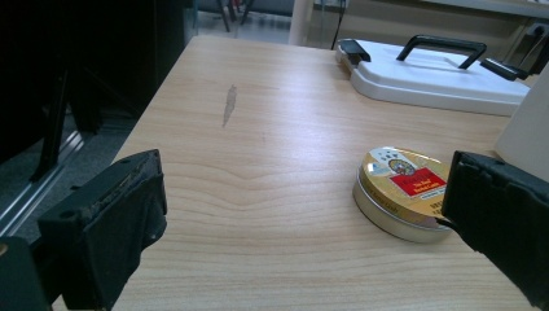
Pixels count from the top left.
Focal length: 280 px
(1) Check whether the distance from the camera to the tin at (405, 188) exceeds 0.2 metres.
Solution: No.
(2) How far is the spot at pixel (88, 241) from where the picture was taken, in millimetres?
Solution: Roughly 55 millimetres.
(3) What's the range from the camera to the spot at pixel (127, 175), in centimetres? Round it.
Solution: Roughly 7 centimetres.
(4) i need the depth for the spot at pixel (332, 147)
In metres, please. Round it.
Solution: Roughly 0.24 metres.
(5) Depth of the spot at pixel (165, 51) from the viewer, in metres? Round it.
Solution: Roughly 1.14 metres.
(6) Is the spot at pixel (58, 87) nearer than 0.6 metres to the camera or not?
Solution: No.
